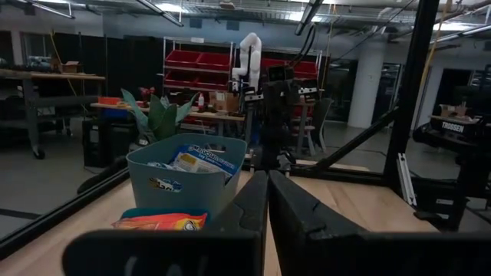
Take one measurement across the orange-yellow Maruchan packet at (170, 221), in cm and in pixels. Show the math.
True size ≈ 11.7 cm
Edge pixels: (117, 221), (204, 221)
Size in pixels = 204 - 117 = 87 px
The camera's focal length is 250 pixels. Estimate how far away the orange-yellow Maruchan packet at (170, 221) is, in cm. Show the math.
Distance from the camera = focal length · true size / size in pixels = 250 · 11.7 / 87 = 33.6 cm
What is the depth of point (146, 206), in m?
0.425
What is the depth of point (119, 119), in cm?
285.5
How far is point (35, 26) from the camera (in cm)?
412.3
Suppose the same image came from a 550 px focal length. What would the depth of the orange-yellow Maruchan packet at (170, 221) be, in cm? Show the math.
Distance from the camera = focal length · true size / size in pixels = 550 · 11.7 / 87 = 74.0 cm
